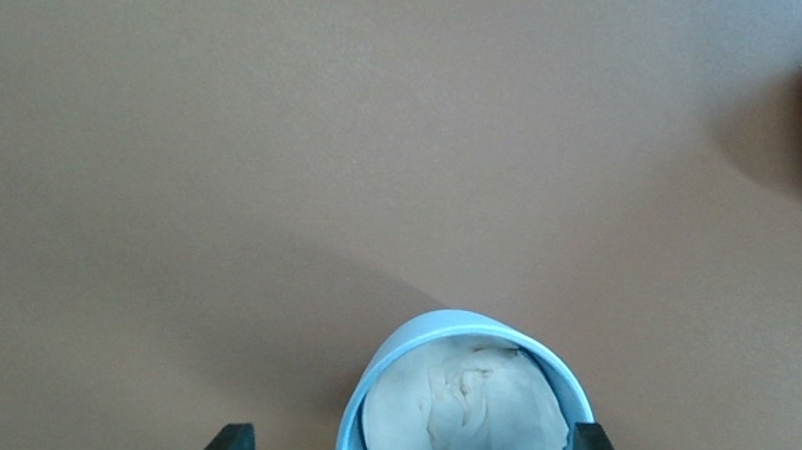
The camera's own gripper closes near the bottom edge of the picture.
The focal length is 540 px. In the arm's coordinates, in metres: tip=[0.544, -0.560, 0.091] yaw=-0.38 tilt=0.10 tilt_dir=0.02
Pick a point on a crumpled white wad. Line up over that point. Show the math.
Crumpled white wad: pixel (466, 435)
Where the gripper would land: (413, 408)
Gap right in the image: about 0.018 m
Gap up in the image: about -0.010 m
Image right, in the arm's axes = (cos(yaw), sin(yaw)) = (cos(-0.38), sin(-0.38)) = (0.929, -0.371)
Image up, in the arm's axes = (-sin(yaw), cos(yaw)) = (0.371, 0.929)
Move = gap right * image right + gap up * image up = 0.018 * (0.929, -0.371) + (-0.010) * (0.371, 0.929) = (0.013, -0.016) m
New position = tip + move = (0.544, -0.560) + (0.013, -0.016) = (0.557, -0.576) m
Length of the move = sqrt(0.013^2 + (-0.016)^2) = 0.021 m
Lined up before moving (within 0.02 m)? 0.021 >= 0.02, so no
